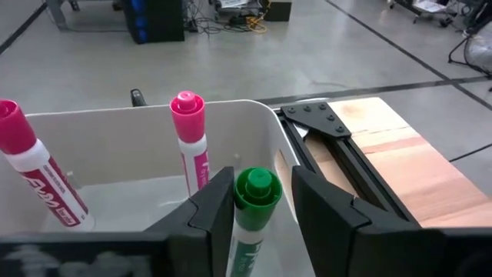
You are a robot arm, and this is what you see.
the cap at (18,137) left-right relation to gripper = left
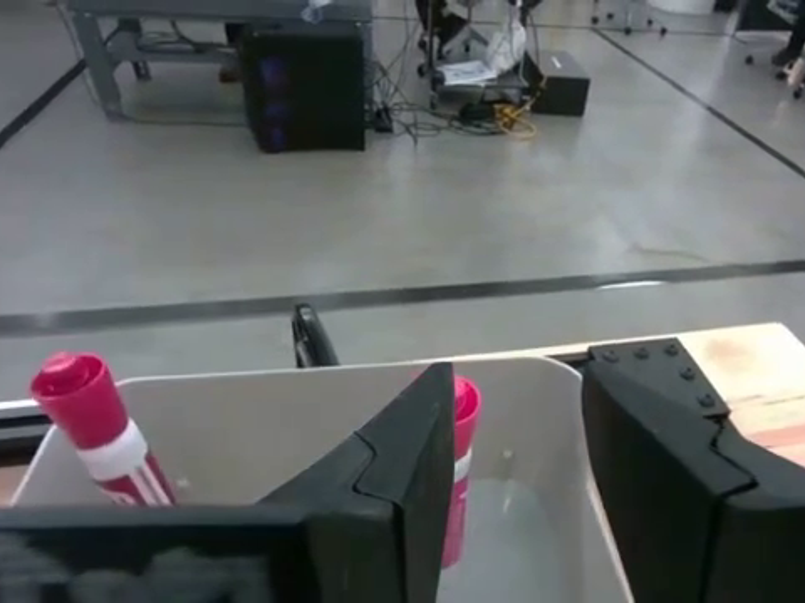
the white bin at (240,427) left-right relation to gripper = left
